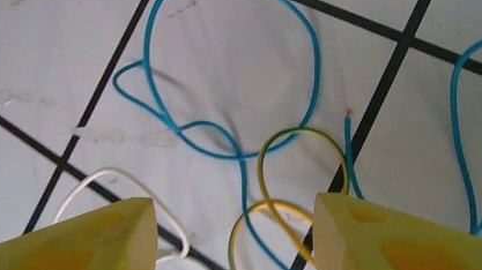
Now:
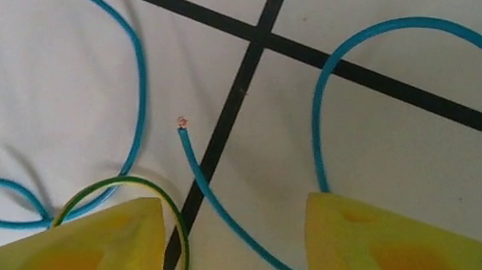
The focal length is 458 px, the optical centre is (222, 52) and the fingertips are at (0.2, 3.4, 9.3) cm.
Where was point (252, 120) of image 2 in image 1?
[399, 97]
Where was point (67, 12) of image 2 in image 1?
[262, 16]
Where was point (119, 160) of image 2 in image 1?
[298, 118]
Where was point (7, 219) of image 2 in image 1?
[214, 152]
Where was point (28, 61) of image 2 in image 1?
[231, 48]
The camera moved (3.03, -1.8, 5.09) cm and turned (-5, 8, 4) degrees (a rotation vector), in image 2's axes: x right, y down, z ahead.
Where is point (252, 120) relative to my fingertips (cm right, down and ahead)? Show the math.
In image 1: (399, 97)
Lens distortion: small
Without the rotation = (399, 97) rotated by (5, -8, -4) degrees = (330, 46)
Disparity in x = 330 - 252 = 78 px
Pixels from centre = 330 - 222 = 108 px
Depth = (focal length · move right - pixels from centre · move ahead) / disparity = (458 · 3.03 - 108 · 5.09) / 78 = (1387.74 - 549.72) / 78 = 838.02 / 78 = 10.7 cm
Right of the camera = (x - centre x) · depth / focal length = (252 - 222) · 10.7 / 458 = 0.7 cm
Down from the camera = (y - centre y) · depth / focal length = (120 - 52) · 10.7 / 458 = 1.6 cm
Offset = (right, down, depth) - fingertips = (0.7, 1.6, 10.7) - (0.2, 3.4, 9.3) = (0.5, -1.8, 1.4) cm
Would the fingertips close on that exact spot? no
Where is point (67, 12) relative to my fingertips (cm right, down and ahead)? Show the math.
In image 1: (262, 16)
Lens distortion: small
Without the rotation = (262, 16) rotated by (5, -8, -4) degrees = (194, -25)
Disparity in x = 194 - 67 = 127 px
Pixels from centre = 194 - 222 = -28 px
Depth = (focal length · move right - pixels from centre · move ahead) / disparity = (458 · 3.03 - (-28) · 5.09) / 127 = (1387.74 - (-142.52)) / 127 = 1530.26 / 127 = 12.0 cm
Right of the camera = (x - centre x) · depth / focal length = (67 - 222) · 12.0 / 458 = -4.1 cm
Down from the camera = (y - centre y) · depth / focal length = (12 - 52) · 12.0 / 458 = -1.0 cm
Offset = (right, down, depth) - fingertips = (-4.1, -1.0, 12.0) - (0.2, 3.4, 9.3) = (-4.3, -4.4, 2.7) cm
Would the fingertips close on that exact spot? no
